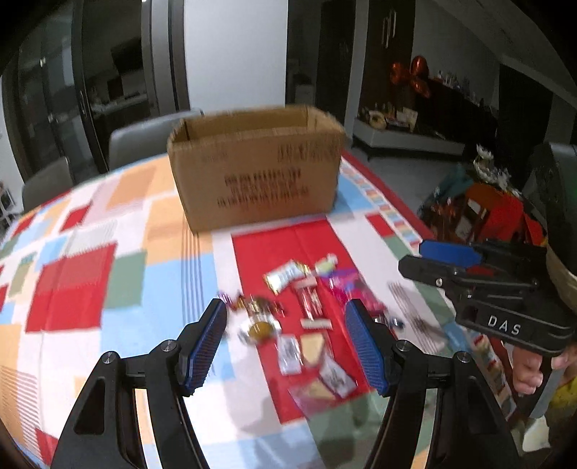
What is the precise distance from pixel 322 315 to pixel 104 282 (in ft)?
1.077

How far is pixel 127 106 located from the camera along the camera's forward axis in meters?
2.084

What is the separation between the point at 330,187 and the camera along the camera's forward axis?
12.69 inches

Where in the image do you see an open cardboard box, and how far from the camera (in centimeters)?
(255,170), 27.3 centimeters

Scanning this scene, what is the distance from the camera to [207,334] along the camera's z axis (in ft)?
0.289

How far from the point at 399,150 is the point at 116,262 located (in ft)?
9.269

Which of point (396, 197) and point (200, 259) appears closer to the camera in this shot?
point (200, 259)

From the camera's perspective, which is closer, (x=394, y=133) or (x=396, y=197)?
(x=396, y=197)

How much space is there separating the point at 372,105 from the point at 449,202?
2243 mm

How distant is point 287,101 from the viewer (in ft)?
9.557

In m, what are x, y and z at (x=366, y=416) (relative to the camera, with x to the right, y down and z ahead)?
(0.083, 0.175, 0.165)

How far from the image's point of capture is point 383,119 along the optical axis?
1.813 metres

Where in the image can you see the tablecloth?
(83, 253)

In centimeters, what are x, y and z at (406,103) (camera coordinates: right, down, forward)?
(144.6, -169.7, 195.6)

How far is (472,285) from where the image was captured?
0.092 m

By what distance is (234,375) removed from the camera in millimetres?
198

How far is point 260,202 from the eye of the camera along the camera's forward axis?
31.5 centimetres

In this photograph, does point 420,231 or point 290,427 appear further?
point 420,231

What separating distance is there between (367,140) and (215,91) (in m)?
1.653
